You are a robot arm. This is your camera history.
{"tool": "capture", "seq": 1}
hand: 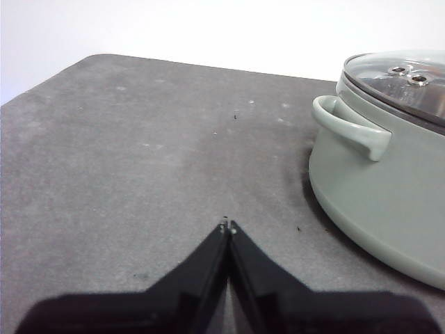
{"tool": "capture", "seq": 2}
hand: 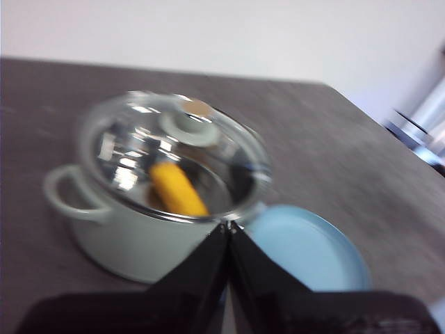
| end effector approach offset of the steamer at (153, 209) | 5.9 inches |
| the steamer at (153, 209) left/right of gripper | left |
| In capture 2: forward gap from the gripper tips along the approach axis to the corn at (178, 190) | 10.1 inches |
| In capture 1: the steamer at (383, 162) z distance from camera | 9.2 inches |
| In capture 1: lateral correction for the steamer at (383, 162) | right |
